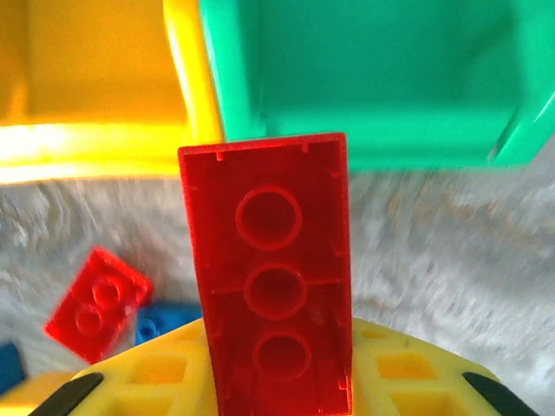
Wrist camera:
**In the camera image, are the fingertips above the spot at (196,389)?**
yes

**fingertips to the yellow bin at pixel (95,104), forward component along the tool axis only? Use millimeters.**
roughly 110 mm

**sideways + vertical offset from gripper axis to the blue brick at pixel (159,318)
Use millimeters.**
left: 57 mm, down: 42 mm

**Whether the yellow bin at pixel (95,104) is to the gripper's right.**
no

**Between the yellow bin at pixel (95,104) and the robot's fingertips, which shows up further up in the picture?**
the yellow bin at pixel (95,104)

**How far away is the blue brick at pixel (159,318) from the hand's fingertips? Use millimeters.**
roughly 87 mm

